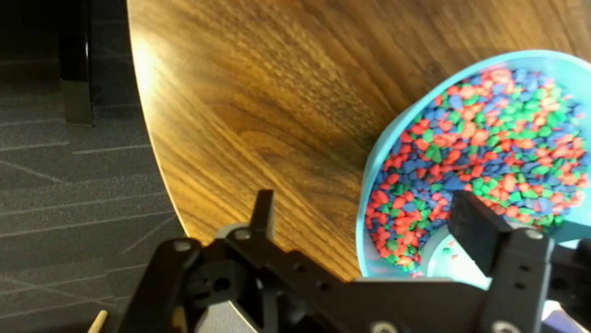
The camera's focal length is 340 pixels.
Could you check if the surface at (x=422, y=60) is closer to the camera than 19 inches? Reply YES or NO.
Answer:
YES
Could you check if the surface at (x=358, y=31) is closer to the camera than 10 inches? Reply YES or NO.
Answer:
YES
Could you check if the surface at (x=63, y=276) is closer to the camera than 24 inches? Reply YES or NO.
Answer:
NO
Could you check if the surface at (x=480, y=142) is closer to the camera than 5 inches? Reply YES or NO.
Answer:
NO
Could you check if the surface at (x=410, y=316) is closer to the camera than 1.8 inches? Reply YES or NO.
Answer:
NO
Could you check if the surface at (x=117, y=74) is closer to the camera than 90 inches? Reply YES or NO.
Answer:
YES
